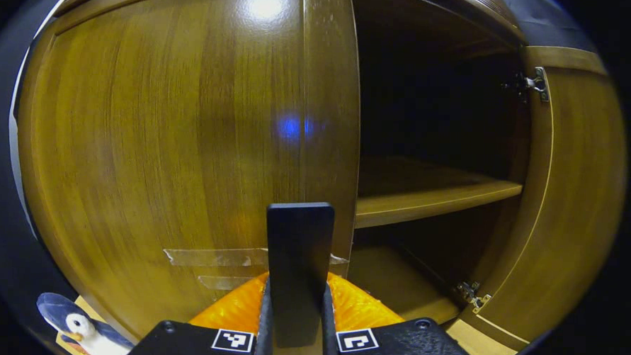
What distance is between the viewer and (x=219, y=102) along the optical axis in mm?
104

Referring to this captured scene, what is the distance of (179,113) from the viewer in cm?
9.9

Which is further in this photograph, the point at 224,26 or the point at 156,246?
the point at 156,246

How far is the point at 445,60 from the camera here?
0.939 feet

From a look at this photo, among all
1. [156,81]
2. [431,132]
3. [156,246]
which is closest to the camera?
[156,81]

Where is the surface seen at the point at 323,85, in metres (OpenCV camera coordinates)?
(0.005, -0.057, 0.115)

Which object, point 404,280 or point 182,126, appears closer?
point 182,126

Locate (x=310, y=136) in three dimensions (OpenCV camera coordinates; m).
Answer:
(-0.003, -0.025, 0.121)

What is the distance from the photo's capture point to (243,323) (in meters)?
0.080

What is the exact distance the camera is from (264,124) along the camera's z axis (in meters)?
0.114

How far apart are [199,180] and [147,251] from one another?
0.077 meters

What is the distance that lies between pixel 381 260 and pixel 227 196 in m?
0.474

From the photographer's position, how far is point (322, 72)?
11.2 cm

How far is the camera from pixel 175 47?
3.33 inches

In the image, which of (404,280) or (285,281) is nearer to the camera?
(285,281)

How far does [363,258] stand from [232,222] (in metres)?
0.450

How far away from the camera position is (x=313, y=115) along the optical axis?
0.118 m

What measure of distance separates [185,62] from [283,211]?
10.2 centimetres

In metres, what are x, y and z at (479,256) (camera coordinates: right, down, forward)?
(0.270, 0.146, 0.277)

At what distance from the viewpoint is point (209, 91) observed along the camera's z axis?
0.101m

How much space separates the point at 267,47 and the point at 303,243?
0.117m

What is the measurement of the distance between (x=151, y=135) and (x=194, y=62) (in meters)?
0.051

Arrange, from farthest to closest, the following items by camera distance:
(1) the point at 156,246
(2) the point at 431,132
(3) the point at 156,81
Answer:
(2) the point at 431,132 → (1) the point at 156,246 → (3) the point at 156,81
